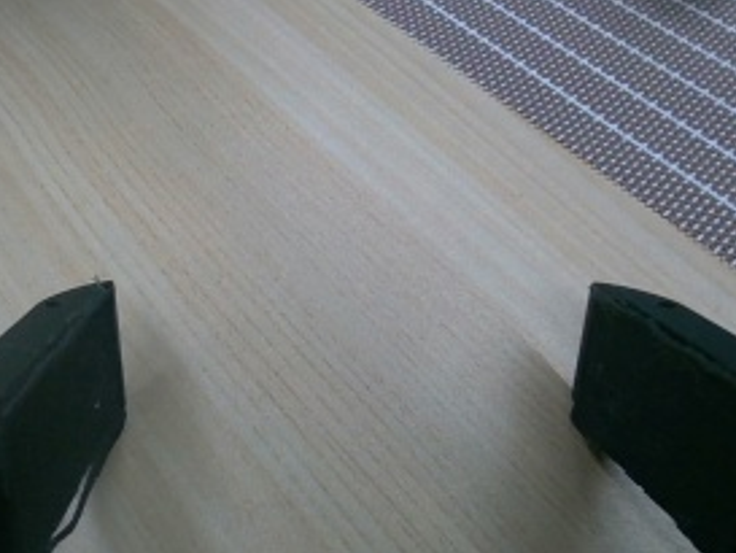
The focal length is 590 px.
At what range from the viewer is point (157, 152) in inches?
5.84

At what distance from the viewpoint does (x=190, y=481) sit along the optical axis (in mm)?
111

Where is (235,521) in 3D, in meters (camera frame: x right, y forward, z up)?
(-0.025, 0.109, -0.047)

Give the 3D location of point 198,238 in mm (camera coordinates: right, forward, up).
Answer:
(-41, 137, 9)

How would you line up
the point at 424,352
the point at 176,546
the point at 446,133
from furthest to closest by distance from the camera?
the point at 446,133 > the point at 424,352 > the point at 176,546

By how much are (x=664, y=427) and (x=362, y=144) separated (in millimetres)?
100

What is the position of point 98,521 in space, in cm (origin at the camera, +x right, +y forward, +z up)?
(-5.1, 10.5, -4.7)

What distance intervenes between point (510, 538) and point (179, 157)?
4.55 inches

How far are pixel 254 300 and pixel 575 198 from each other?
84 millimetres

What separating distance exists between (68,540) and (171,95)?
0.376 ft

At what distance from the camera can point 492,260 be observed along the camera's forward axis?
14.3 cm

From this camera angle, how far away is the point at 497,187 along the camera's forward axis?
0.15m

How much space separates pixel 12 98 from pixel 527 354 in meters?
0.15

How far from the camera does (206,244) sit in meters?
0.14

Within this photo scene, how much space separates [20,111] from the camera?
0.15 meters

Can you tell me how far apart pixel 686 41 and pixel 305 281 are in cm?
13.9

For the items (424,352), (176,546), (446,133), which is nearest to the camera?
(176,546)

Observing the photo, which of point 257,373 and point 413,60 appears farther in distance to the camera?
point 413,60

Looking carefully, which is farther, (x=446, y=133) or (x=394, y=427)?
(x=446, y=133)

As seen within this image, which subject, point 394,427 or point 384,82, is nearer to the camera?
point 394,427

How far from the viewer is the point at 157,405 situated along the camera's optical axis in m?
0.12

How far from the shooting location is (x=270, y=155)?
5.97 inches

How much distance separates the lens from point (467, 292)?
0.14 metres
